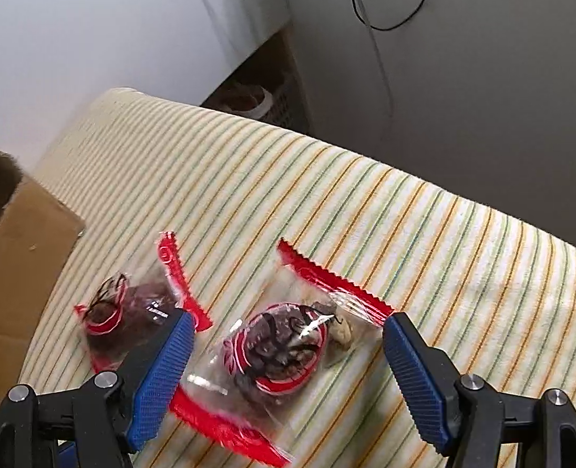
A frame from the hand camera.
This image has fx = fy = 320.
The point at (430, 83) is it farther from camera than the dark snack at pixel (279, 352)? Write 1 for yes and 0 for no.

1

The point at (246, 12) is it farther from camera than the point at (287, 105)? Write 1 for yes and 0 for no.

0

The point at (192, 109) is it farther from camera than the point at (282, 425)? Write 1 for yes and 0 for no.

1

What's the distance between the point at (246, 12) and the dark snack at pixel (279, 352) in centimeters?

I'd say 48.1 centimetres.

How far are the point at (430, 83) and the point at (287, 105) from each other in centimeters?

~30.0 centimetres

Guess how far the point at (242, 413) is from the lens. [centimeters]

Around 10.4 centimetres.

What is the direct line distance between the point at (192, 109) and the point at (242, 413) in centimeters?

approx 20.0 centimetres

